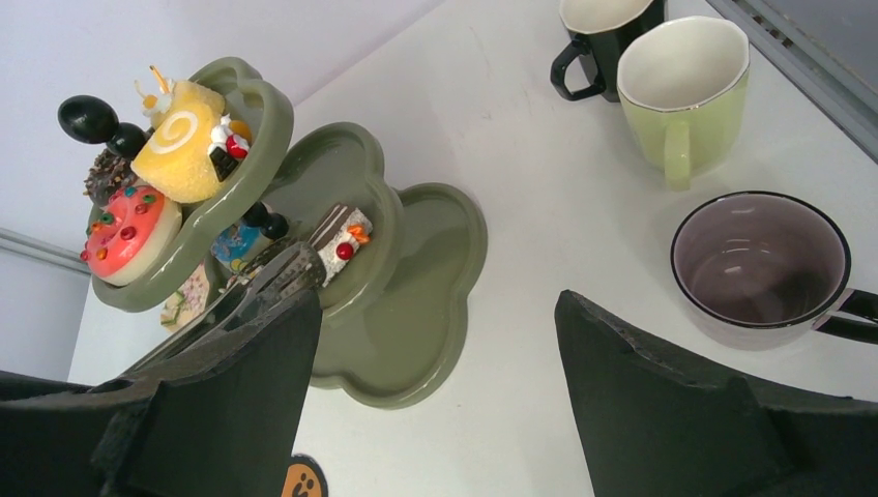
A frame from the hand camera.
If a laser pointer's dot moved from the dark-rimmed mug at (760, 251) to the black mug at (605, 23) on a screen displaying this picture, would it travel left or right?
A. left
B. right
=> A
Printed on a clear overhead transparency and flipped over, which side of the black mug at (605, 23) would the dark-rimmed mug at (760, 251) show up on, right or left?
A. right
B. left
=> B
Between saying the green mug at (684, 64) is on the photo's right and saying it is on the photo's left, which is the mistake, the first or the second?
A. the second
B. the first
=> A
